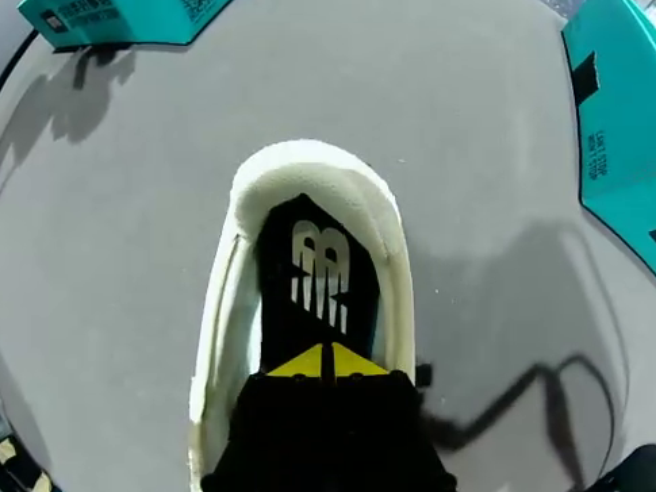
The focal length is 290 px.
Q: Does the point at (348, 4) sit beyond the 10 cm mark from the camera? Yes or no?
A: Yes.
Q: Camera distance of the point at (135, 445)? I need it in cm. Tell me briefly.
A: 16.2 cm, roughly.
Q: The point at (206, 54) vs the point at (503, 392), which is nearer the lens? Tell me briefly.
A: The point at (503, 392) sits closer.
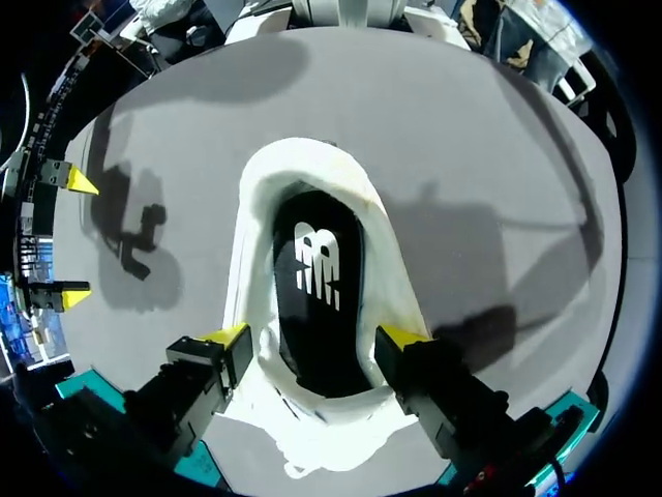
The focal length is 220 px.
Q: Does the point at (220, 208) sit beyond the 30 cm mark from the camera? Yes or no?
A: No.
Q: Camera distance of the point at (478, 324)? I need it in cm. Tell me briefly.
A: 17.6 cm, roughly.
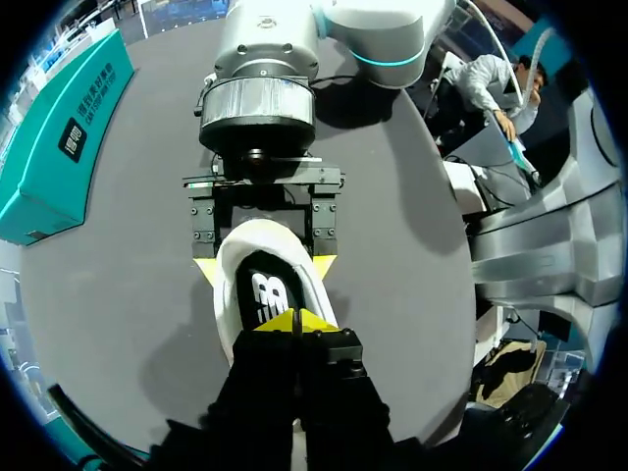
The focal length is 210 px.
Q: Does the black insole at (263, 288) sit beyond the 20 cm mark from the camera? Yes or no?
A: No.
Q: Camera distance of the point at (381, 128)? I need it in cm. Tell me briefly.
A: 29.4 cm, roughly.
